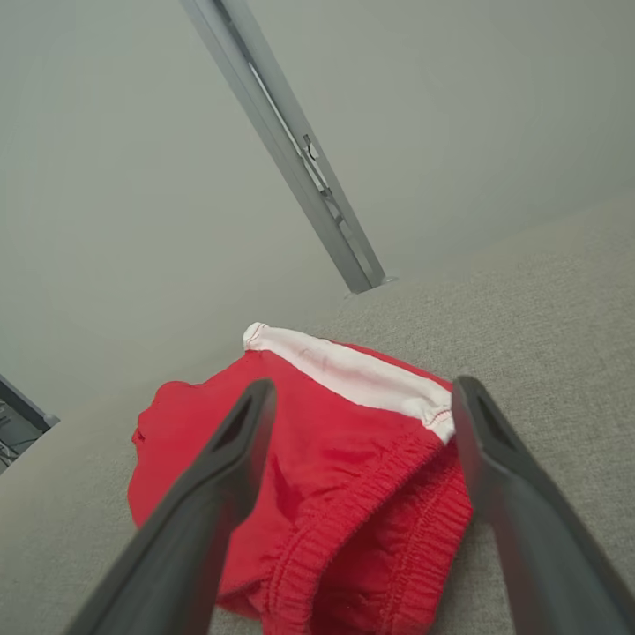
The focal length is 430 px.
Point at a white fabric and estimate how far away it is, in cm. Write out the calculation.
Position in the image: (376, 384)
Opposite edges: (343, 396), (362, 352)
Span in the image = √((362 − 343)² + (396 − 352)²) = 48 px
True span ≈ 2.7 cm
Depth = focal length × true span / span in the image = 430 × 2.7 / 48 = 24.2 cm
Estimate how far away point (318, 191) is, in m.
0.67
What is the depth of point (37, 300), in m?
0.89
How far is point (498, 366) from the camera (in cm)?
23.0
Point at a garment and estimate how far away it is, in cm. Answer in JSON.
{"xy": [344, 543], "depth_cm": 13.7}
